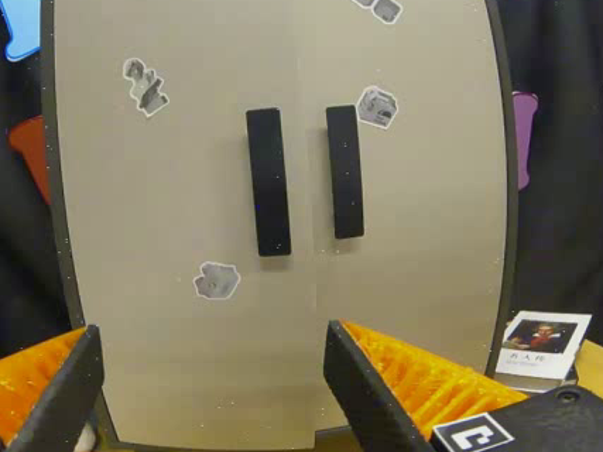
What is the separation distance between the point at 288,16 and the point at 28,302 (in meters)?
1.03

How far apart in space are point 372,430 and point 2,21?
117.2cm

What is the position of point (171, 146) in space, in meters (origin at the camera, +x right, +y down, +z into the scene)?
(-0.116, -0.080, 0.391)

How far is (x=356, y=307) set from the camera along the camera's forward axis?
1.567ft

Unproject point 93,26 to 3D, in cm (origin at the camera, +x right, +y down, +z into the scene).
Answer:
(-19.3, -20.9, 35.8)

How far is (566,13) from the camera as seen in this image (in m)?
0.90

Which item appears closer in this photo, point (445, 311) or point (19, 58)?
point (445, 311)

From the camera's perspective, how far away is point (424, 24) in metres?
0.41

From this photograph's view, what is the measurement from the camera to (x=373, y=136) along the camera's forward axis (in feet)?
1.42

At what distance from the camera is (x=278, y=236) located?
0.42 m

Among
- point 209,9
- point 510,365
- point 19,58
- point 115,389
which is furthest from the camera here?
point 19,58

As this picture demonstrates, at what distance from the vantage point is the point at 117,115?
380 mm

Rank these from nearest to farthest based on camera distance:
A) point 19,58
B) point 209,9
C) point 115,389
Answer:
point 209,9
point 115,389
point 19,58

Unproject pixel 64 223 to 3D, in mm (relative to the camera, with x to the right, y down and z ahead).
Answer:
(-223, 6, 395)

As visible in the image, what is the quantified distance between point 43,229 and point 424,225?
0.90 meters

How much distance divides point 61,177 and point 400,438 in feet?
1.31

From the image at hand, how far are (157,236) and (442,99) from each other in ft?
1.05

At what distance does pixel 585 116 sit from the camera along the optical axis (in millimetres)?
977

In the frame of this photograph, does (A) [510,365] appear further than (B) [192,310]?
Yes

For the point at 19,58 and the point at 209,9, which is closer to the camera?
the point at 209,9

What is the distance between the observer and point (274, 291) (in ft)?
1.43

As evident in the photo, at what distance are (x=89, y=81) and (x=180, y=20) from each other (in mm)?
108

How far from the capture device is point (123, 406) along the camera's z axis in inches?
18.03
